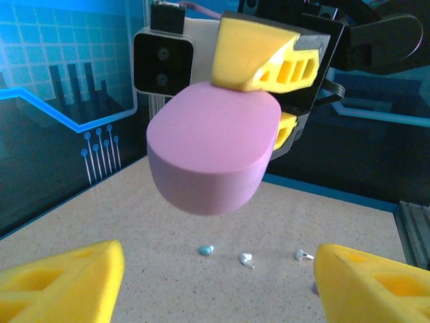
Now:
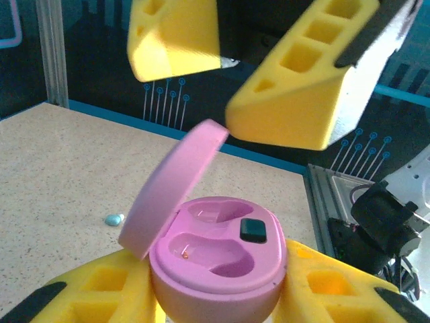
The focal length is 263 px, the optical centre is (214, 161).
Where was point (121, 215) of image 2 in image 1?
[211, 246]
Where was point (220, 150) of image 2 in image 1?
[298, 188]
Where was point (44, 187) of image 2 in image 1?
[151, 221]
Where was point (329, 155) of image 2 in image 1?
[425, 190]
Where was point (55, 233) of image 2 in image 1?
[161, 258]
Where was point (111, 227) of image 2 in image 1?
[203, 257]
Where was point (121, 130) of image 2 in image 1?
hidden
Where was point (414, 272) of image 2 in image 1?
out of view
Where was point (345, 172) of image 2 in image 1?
out of view
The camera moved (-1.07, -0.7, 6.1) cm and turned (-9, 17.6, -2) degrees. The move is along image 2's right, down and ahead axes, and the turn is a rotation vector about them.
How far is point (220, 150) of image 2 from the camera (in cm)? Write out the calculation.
In image 1: (298, 188)
Lens distortion: small
With the camera's turn undone = (298, 188) rotated by (9, -17.6, 2) degrees = (214, 147)
Shift in x = 214 - 220 = -6 px, too small to triangulate
Estimated depth ~ 69.7 cm
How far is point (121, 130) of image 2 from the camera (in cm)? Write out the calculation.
In image 1: hidden, so can't triangulate
Estimated depth ~ 65.1 cm
